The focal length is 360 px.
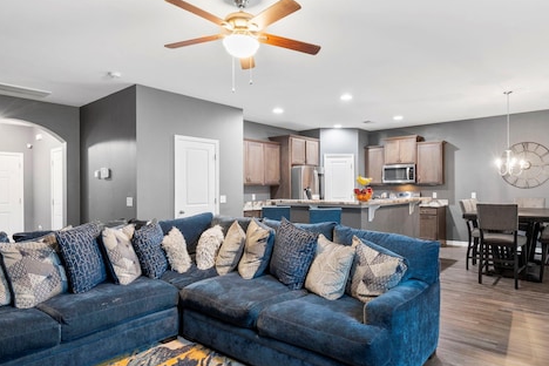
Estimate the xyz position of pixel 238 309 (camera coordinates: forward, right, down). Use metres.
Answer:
(2.51, -0.24, 0.86)

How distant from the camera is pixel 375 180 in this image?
27.9ft

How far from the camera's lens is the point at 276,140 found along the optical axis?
791cm

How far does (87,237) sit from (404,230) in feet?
14.8

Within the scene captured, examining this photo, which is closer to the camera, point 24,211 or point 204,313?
point 204,313

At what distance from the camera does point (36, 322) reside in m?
2.34

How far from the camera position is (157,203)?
17.1 feet

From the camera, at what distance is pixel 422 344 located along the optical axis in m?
2.33

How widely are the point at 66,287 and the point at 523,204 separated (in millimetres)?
6598

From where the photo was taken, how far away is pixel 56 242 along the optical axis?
2951 millimetres

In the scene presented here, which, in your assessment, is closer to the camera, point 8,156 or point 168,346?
point 168,346

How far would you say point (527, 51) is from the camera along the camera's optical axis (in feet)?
11.7

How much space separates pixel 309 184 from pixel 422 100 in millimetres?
2981

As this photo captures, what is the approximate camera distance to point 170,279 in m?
3.19

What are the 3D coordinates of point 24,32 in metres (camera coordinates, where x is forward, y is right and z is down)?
(3.38, -2.21, -1.34)

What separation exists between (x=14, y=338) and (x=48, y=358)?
26 centimetres

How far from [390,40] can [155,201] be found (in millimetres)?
3642

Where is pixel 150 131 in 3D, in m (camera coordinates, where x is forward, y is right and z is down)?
(5.10, -1.68, -0.70)

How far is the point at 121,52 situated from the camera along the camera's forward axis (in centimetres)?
383

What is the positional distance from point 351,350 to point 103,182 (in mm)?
4910

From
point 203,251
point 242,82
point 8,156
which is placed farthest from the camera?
point 8,156

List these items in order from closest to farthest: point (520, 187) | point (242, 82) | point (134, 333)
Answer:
point (134, 333)
point (242, 82)
point (520, 187)

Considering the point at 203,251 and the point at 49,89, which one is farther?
the point at 49,89
